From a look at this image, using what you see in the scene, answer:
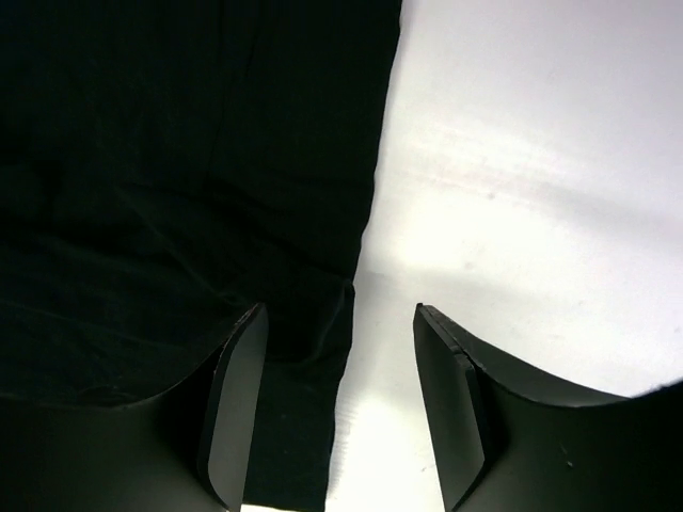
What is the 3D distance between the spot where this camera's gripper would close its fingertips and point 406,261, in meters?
0.10

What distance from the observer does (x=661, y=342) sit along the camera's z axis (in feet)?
0.81

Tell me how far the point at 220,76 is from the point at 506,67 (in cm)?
14.3

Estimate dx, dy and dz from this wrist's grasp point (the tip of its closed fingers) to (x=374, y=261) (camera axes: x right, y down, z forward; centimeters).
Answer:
(2.1, -1.6, 9.0)

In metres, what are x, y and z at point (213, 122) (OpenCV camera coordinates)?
(-0.064, -0.068, 0.216)

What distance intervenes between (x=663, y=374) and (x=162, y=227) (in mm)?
309

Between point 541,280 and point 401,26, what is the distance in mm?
156

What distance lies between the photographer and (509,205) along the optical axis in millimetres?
227

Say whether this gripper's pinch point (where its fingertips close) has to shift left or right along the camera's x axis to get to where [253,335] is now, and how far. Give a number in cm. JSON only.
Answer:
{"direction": "left", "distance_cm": 2.5}

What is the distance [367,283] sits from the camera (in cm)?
24.3

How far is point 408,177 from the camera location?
225 millimetres

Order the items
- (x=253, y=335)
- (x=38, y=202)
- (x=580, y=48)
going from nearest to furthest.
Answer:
(x=253, y=335), (x=580, y=48), (x=38, y=202)

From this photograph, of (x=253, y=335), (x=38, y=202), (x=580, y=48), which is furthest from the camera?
(x=38, y=202)

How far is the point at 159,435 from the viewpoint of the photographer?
64mm

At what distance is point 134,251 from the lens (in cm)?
23.9

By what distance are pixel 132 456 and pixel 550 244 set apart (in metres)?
0.23

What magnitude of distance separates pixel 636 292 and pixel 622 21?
14.3 cm

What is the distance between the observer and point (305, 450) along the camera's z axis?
275mm

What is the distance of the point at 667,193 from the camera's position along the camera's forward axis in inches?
8.73

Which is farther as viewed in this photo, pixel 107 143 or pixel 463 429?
pixel 107 143

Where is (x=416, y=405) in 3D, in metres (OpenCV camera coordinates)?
(0.050, 0.096, 0.265)

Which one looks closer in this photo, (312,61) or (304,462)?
(312,61)

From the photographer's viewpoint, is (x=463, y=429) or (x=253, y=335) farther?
(x=253, y=335)

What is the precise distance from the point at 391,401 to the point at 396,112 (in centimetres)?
17.3

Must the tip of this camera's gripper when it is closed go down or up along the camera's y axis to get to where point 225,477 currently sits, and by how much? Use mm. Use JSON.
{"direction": "down", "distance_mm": 32}

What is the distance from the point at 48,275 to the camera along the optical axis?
0.806 feet

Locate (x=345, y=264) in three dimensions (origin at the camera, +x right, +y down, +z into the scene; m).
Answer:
(0.004, 0.005, 0.237)
